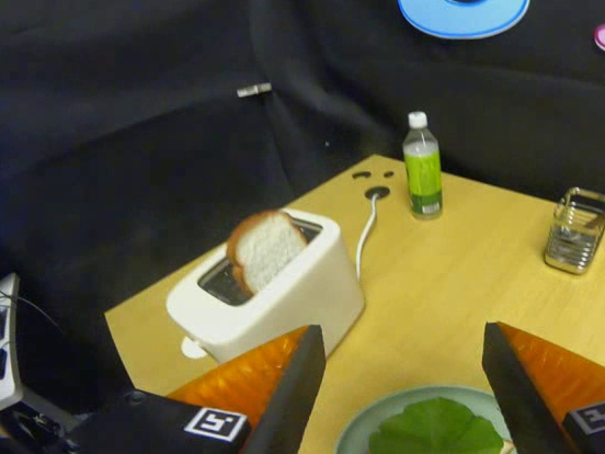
Operator: Hey, which is nearer the camera, the bread slice near (265, 249) or point (580, 123)?
Options: the bread slice near (265, 249) | point (580, 123)
Robot: the bread slice near (265, 249)
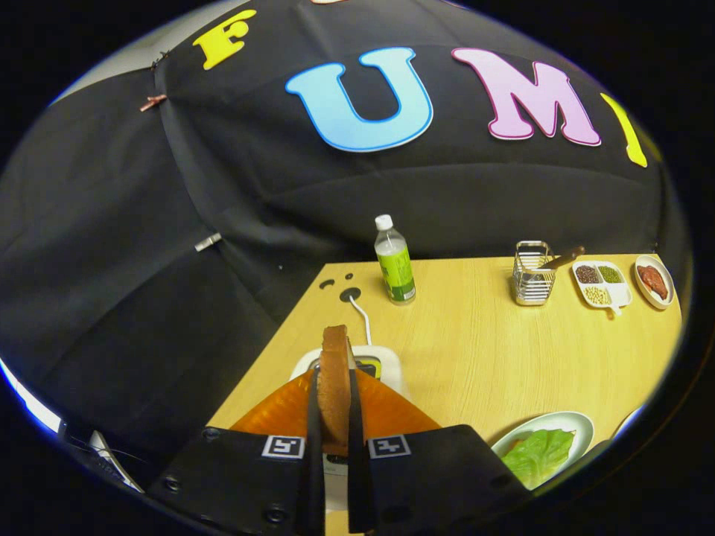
Operator: Hey, which is nearer the camera, the green label near (395, 262) or the wooden table near (488, 342)?
Options: the green label | the wooden table
Robot: the wooden table
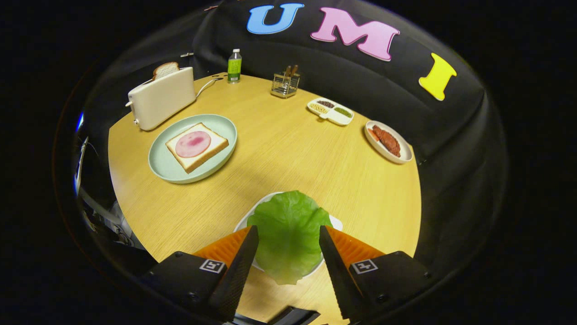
Operator: Hey, which is nearer the camera, the white oval plate near (388, 141) or the green label near (234, 66)?
Options: the white oval plate | the green label
Robot: the white oval plate
